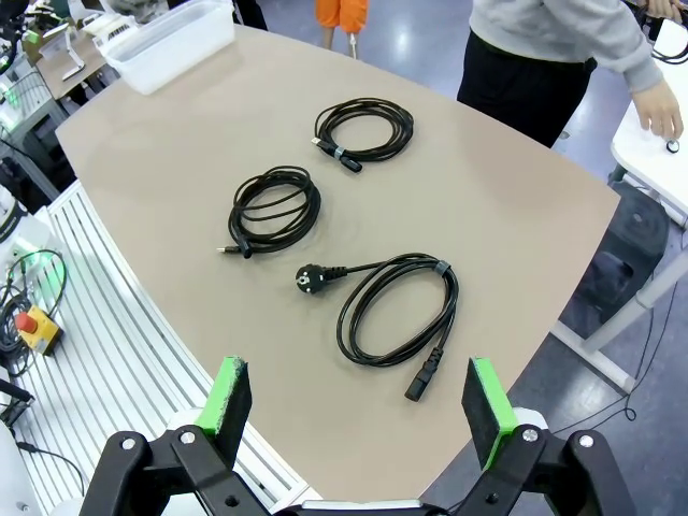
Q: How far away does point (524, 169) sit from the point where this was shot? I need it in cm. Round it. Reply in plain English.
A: In this image, the depth of point (524, 169) is roughly 54 centimetres.
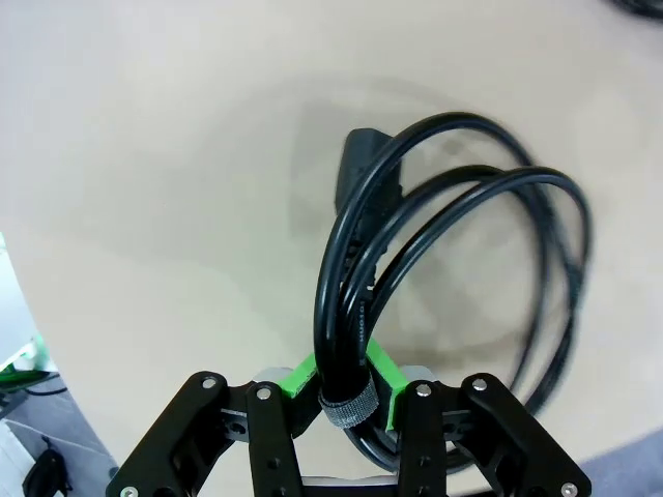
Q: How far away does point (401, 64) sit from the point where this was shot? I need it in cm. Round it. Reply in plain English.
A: In this image, the depth of point (401, 64) is roughly 15 centimetres.
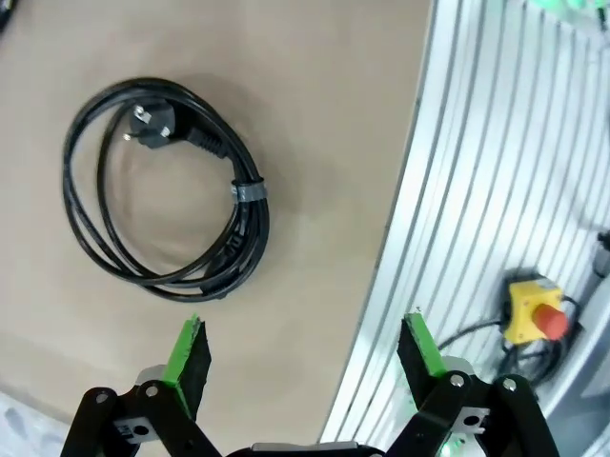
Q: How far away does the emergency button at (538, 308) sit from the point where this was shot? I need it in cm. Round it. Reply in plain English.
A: In this image, the depth of the emergency button at (538, 308) is roughly 37 centimetres.
